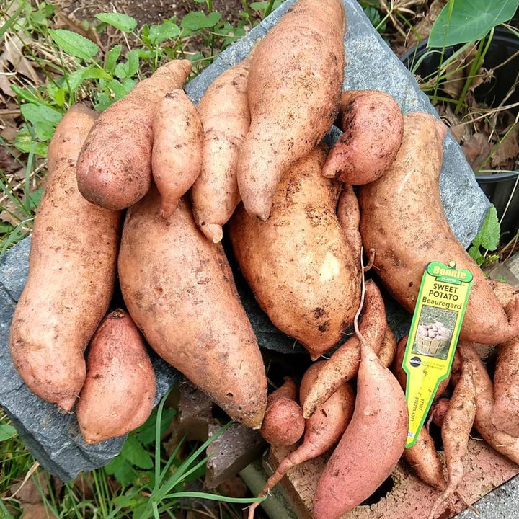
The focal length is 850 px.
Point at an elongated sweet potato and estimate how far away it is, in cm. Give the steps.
Pixel: (63, 274)
Edges: (52, 402), (81, 104)
Size in pixels = √((81 - 52)² + (402 - 104)²) = 299 px
Physical size ≈ 22.1 cm
Depth = focal length · physical size / size in pixels = 850 · 22.1 / 299 = 62.8 cm
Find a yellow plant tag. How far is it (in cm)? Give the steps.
Pixel: (432, 338)
Edges: (408, 447), (451, 263)
Size in pixels = √((451 - 408)² + (447 - 263)²) = 189 px
Physical size ≈ 14.8 cm
Depth = focal length · physical size / size in pixels = 850 · 14.8 / 189 = 66.6 cm
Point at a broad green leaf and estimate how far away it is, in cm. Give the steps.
Pixel: (73, 43)
Edges: (49, 32), (95, 54)
Size in pixels = √((95 - 49)² + (54 - 32)²) = 51 px
Physical size ≈ 4.8 cm
Depth = focal length · physical size / size in pixels = 850 · 4.8 / 51 = 80.0 cm
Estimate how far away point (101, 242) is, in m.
0.646
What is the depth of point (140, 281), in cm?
62.5
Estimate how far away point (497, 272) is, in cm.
91.2
